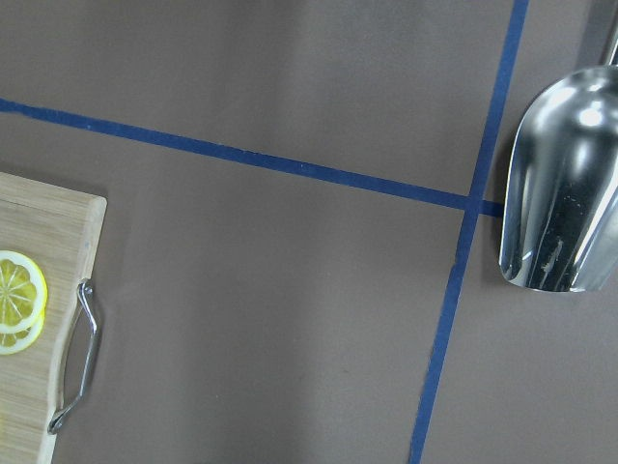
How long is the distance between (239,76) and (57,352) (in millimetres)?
243

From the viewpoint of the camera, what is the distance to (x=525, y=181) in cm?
29.9

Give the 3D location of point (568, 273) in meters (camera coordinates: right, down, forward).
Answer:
(0.175, 0.029, 0.302)

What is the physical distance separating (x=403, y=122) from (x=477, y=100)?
0.178 ft

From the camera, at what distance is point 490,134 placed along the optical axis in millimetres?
317

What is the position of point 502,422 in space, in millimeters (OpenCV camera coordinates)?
(140, 139, 323)

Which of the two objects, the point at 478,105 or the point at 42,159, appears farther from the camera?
the point at 42,159

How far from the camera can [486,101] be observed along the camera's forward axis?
1.039 ft

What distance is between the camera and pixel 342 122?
1.061 feet

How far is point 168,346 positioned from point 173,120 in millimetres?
169

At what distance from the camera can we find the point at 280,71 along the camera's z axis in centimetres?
32.5

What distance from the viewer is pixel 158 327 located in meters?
0.337

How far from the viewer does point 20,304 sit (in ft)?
1.045

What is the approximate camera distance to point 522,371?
321 millimetres

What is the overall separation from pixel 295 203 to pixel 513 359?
0.633 feet

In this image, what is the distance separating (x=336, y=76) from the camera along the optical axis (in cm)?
32.3

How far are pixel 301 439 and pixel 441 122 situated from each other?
25.4cm

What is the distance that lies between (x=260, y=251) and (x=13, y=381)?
0.675ft

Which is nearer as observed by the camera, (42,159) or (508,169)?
(508,169)

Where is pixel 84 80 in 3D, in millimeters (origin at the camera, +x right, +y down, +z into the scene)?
(-169, -112, 334)
